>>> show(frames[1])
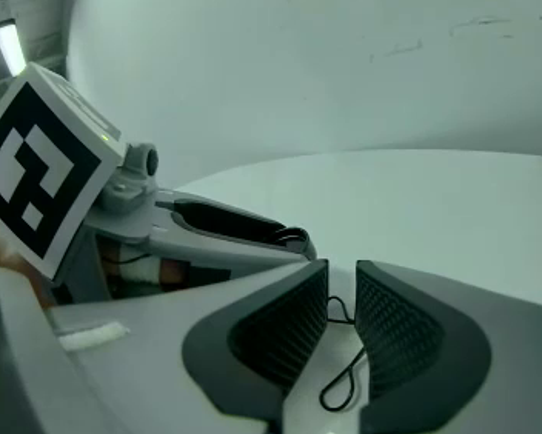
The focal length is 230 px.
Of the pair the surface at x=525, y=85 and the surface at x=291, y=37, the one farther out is the surface at x=291, y=37.
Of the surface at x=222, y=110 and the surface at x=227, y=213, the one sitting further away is the surface at x=222, y=110.
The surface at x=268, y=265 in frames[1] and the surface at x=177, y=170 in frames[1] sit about 102.2cm from each other.
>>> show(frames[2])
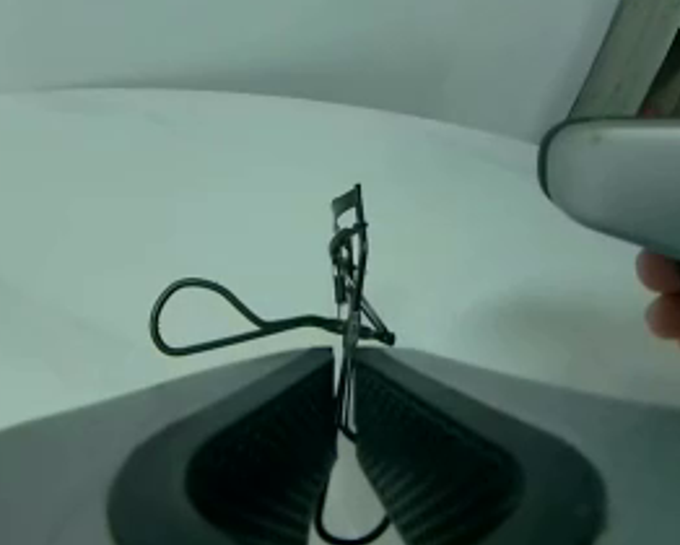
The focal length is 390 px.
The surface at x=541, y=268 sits 29.1cm from the camera.
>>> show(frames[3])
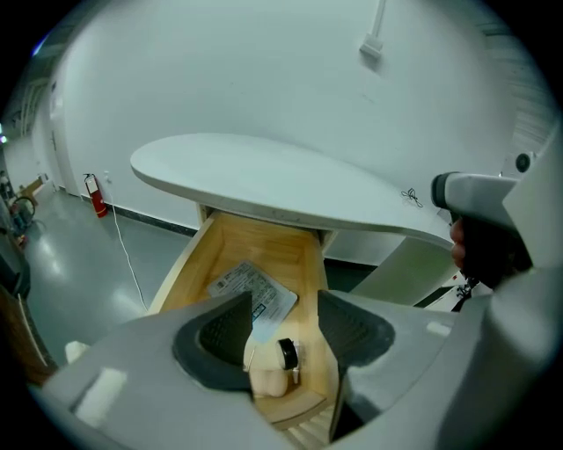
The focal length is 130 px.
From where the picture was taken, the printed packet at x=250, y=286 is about 25.9cm away.
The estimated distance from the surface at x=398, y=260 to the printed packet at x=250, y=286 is 67.3cm.
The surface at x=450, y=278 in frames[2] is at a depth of 26.2cm.
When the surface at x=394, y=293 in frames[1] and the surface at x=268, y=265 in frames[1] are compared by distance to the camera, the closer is the surface at x=394, y=293 in frames[1].
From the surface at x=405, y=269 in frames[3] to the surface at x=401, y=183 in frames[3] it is 47.6cm.
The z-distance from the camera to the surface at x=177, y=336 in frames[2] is 18.8cm.
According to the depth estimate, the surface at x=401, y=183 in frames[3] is 58.8cm from the camera.
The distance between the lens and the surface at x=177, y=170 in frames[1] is 105.0cm.
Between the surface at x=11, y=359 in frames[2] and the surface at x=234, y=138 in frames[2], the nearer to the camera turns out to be the surface at x=11, y=359 in frames[2].
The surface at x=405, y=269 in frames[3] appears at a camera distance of 46.0cm.
